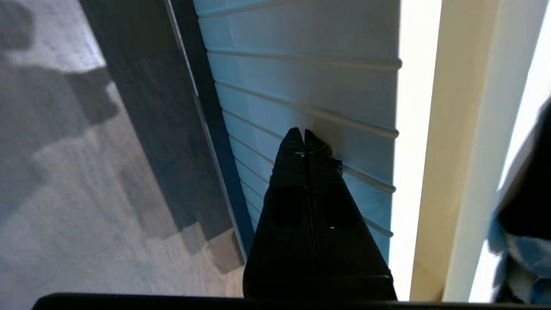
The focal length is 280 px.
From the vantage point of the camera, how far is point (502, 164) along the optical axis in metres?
0.146

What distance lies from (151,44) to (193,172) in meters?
0.226

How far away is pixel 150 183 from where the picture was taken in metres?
0.476

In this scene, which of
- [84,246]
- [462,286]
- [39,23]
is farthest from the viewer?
[84,246]

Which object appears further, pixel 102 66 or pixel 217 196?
pixel 217 196

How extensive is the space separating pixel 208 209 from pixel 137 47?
0.316 m

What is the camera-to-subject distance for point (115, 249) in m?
0.479

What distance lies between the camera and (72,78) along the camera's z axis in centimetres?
36.9

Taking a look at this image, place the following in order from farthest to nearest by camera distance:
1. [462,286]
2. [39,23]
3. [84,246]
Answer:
[84,246], [39,23], [462,286]

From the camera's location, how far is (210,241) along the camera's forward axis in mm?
589

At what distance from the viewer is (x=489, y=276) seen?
20.2 cm

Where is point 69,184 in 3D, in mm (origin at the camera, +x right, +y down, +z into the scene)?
(-306, 41, 407)

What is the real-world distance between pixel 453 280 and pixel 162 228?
1.535 feet

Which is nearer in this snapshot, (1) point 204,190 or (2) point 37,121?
(2) point 37,121

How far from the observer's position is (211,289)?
2.087 feet

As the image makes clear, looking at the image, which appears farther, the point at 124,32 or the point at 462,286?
the point at 124,32

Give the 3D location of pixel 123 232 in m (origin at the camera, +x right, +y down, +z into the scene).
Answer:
(-0.263, 0.131, 0.477)

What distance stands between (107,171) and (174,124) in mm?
126

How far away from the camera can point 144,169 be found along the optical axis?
0.463m

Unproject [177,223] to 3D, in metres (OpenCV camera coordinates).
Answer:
(-0.189, 0.127, 0.531)

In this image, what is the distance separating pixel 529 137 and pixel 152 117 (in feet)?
1.476

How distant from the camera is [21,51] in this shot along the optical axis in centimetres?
33.4

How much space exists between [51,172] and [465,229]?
49.0 cm
